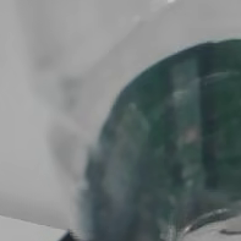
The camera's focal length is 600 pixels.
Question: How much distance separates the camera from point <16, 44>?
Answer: It's roughly 62.2 cm from the lens.

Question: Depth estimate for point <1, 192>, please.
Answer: Roughly 70.0 cm.

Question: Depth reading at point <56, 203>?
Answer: Depth: 67.0 cm.

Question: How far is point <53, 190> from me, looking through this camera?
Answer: Maybe 66.6 cm.

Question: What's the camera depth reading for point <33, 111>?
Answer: It's about 64.1 cm away.

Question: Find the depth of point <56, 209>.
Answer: About 67.3 cm.

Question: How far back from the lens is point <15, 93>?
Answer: It's roughly 64.4 cm from the lens.

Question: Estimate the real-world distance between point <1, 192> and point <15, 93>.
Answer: Roughly 12.1 cm.

